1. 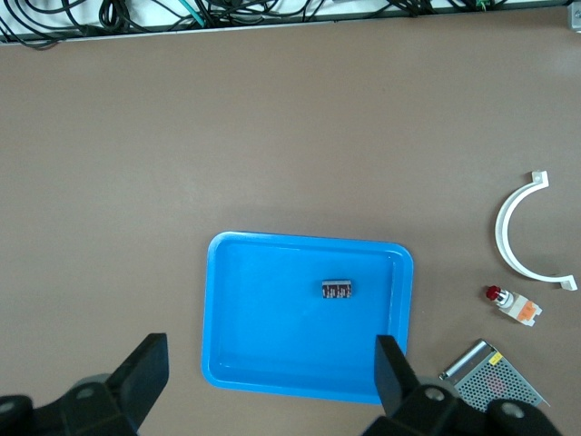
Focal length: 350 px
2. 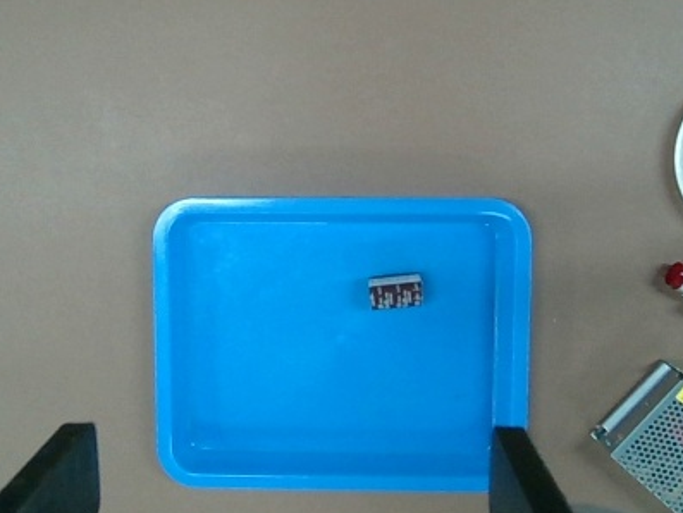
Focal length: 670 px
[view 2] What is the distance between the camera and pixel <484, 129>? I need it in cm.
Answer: 61 cm
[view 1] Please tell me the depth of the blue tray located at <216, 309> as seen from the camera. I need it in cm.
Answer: 60 cm
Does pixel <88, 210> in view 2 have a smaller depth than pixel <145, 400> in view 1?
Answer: no
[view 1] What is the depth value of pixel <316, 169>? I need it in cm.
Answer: 60 cm
